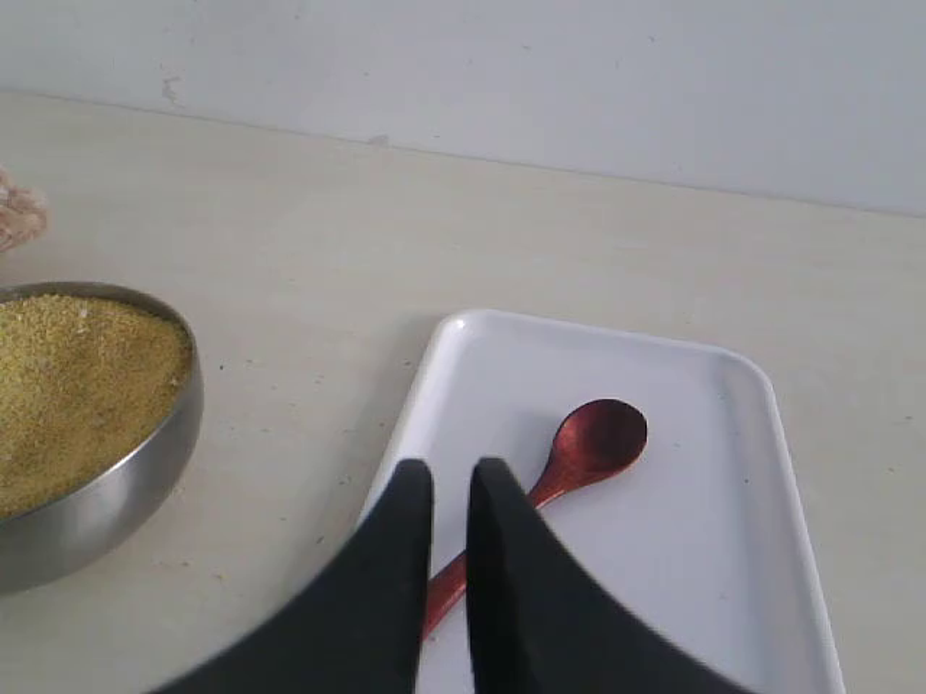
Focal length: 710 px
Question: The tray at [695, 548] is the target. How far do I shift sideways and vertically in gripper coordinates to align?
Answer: 0.110 m right / 0.143 m down.

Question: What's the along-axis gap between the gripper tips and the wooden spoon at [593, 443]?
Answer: Roughly 0.212 m.

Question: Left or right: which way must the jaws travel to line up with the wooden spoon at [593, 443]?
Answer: Right.

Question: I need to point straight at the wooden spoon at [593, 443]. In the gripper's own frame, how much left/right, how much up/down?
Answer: 0.070 m right / 0.113 m down.

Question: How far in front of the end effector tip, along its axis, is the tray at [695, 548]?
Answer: Roughly 0.168 m.

